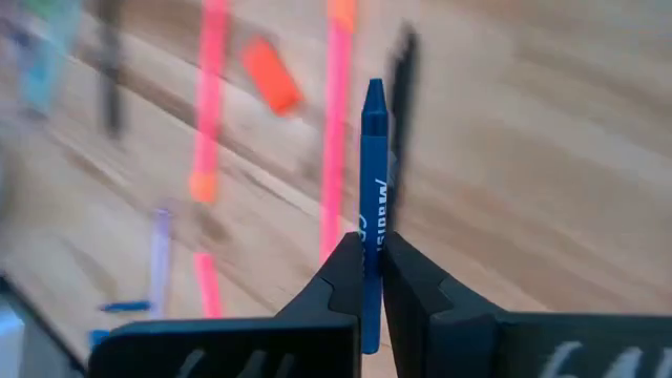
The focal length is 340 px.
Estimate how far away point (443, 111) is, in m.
0.184
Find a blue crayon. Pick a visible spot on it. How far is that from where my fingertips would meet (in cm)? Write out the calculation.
Where the fingertips would meet: at (375, 247), depth ≈ 10.9 cm
Blue crayon: at (373, 200), depth ≈ 9.4 cm
Ahead = object depth − fingertip depth = 9.4 − 10.9 = -1.5 cm
Right of the fingertips ≈ -0.2 cm
Down from the fingertips ≈ -1.6 cm
Total distance = √(ahead² + right² + down²) = √((-1.5)² + (-0.2)² + (-1.6)²) = 2.2 cm
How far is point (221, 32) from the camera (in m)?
0.244
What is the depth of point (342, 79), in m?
0.206
